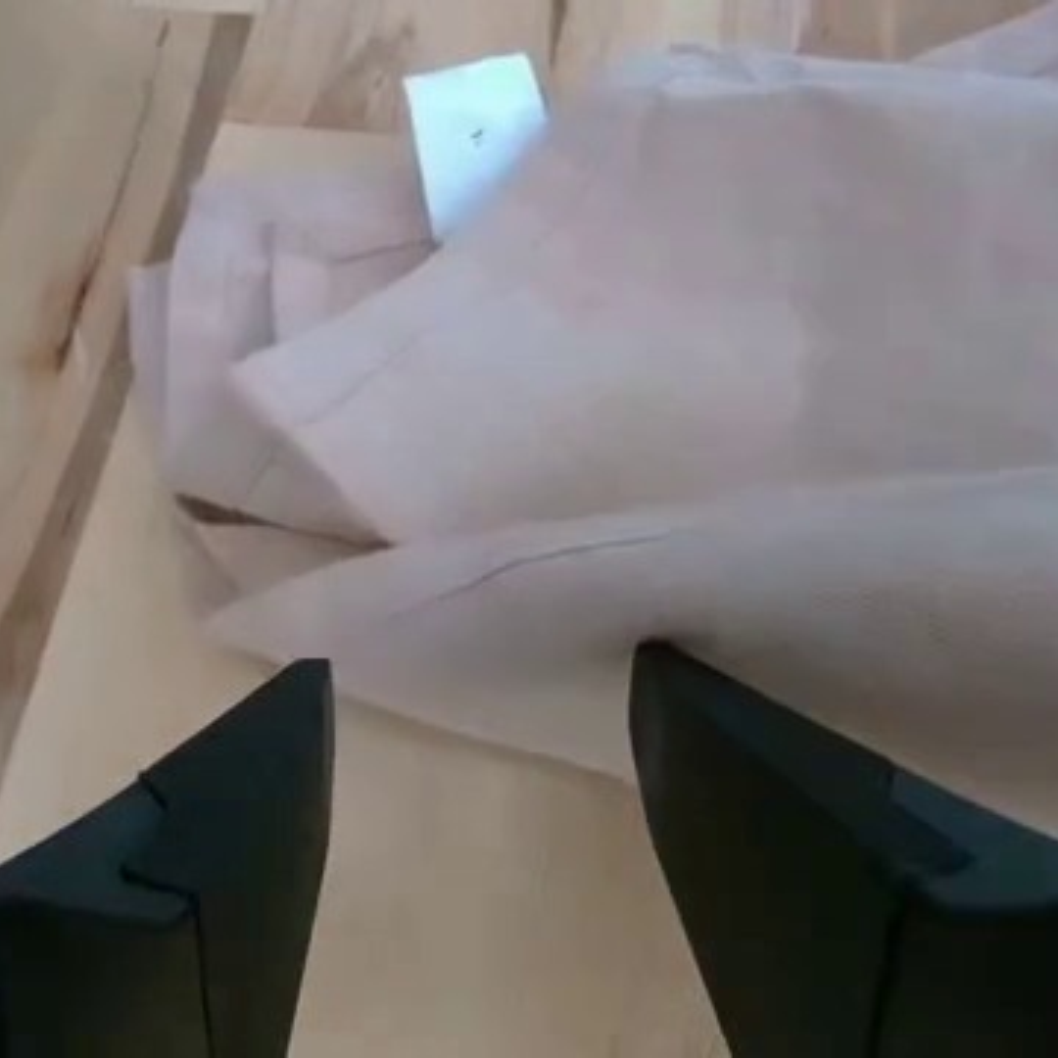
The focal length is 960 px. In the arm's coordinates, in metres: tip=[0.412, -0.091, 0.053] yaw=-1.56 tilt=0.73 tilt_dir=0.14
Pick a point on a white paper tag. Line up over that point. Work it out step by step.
White paper tag: at (477, 104)
Spot straight below the gripper: (494, 780)
Gap right in the picture: about 0.002 m
Gap up in the picture: about 0.126 m
Picture right, in the arm's axes = (cos(yaw), sin(yaw)) = (cos(-1.56), sin(-1.56)) = (0.011, -1.000)
Picture up, in the arm's axes = (-sin(yaw), cos(yaw)) = (1.000, 0.011)
Move = gap right * picture right + gap up * picture up = 0.002 * (0.011, -1.000) + 0.126 * (1.000, 0.011) = (0.126, -0.001) m
New position = tip + move = (0.412, -0.091) + (0.126, -0.001) = (0.538, -0.092) m
Distance to move = sqrt(0.126^2 + (-0.001)^2) = 0.126 m
Lined up already (within 0.02 m)? 0.126 >= 0.02, so no
